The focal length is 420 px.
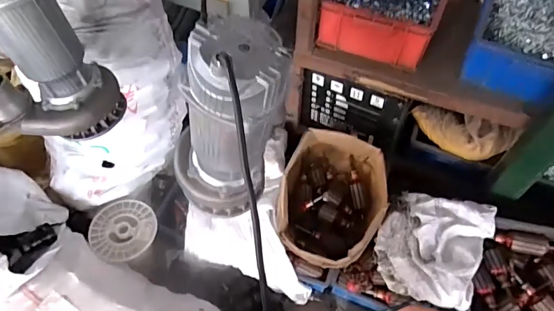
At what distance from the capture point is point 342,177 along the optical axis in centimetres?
136.7

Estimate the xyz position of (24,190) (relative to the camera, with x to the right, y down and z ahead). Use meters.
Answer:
(-0.756, 0.106, 1.262)

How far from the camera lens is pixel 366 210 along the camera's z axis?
1333 millimetres

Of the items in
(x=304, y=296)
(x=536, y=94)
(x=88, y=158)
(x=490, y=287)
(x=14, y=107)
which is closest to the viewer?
(x=14, y=107)

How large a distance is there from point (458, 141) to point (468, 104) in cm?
16.4

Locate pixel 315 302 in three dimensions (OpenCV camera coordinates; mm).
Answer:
(126, 491, 1399)

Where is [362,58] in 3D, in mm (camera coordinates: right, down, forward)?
(239, -270, 1175)

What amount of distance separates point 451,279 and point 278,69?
32.46 inches

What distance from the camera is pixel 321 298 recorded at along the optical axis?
4.688 feet

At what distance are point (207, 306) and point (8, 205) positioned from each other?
2.121 ft

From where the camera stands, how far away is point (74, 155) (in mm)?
1229

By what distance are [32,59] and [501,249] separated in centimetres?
126.8

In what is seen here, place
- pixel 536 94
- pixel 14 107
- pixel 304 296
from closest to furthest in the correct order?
pixel 14 107 → pixel 536 94 → pixel 304 296

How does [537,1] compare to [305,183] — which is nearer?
[537,1]

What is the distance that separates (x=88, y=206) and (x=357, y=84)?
3.049 ft

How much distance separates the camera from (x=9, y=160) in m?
1.441

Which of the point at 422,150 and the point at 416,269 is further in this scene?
the point at 422,150

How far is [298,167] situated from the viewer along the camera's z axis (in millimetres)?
1441

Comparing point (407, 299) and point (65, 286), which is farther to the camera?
point (407, 299)

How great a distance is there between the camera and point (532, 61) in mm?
993

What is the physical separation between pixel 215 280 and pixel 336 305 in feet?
1.361

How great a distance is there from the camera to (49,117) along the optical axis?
0.853 metres

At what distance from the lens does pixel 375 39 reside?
1.109m
